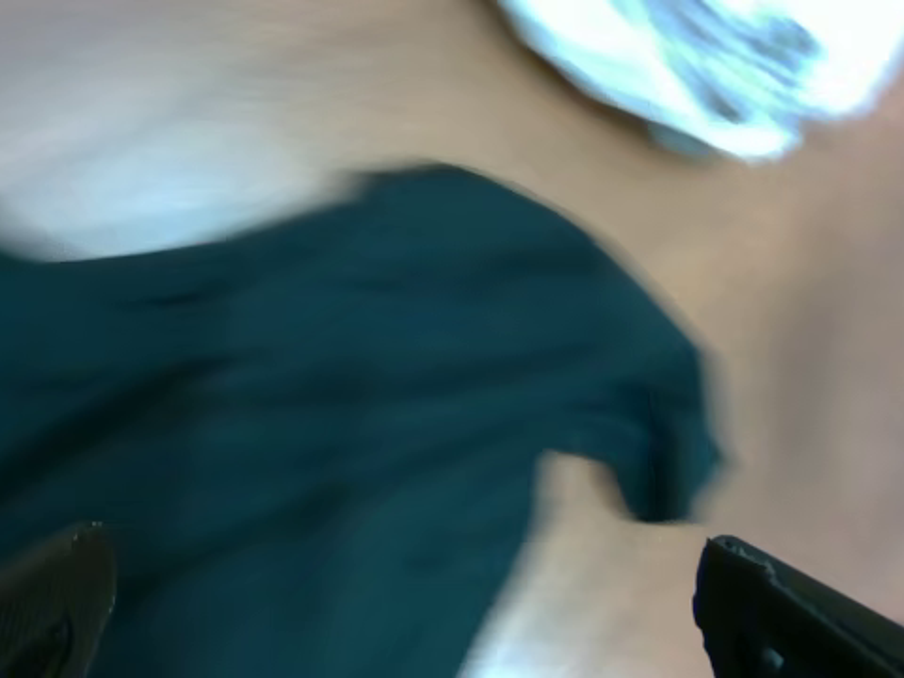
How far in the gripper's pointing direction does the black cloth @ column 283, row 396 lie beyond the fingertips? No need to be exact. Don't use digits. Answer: Nineteen centimetres.
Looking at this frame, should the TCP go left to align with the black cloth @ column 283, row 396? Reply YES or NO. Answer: YES.
